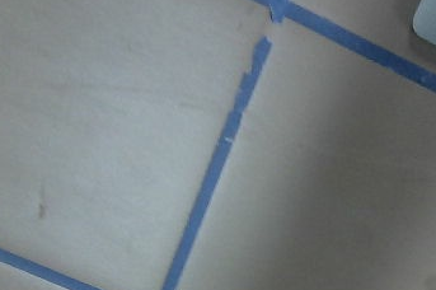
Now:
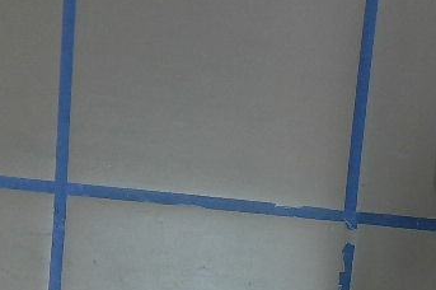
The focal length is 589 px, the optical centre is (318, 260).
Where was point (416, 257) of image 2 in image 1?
[342, 87]
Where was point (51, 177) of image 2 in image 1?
out of view
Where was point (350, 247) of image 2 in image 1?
[266, 44]
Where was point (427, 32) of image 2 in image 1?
out of view
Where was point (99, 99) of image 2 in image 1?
out of view
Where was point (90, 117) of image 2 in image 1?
out of view
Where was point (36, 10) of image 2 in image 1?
out of view
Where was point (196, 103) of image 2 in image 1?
out of view
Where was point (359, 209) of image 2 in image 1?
out of view
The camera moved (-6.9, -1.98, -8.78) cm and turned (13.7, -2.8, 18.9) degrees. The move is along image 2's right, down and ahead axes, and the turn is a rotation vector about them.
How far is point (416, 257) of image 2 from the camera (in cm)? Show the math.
Same point in image 1: (342, 87)
Lens distortion: small
With the camera's turn undone = (342, 87) rotated by (-13.7, 2.8, -18.9) degrees = (336, 227)
Disparity in x = 336 - 416 = -80 px
Pixels from centre = 336 - 318 = 18 px
Depth = (focal length * move right - pixels from centre * move ahead) / disparity = (589 * (-6.9) - 18 * (-8.78)) / (-80) = (-4064.1 - (-158.04)) / (-80) = -3906.06 / (-80) = 48.8 cm
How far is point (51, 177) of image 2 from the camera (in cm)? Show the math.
Same point in image 1: out of view, so can't triangulate
Estimated depth: about 48.7 cm
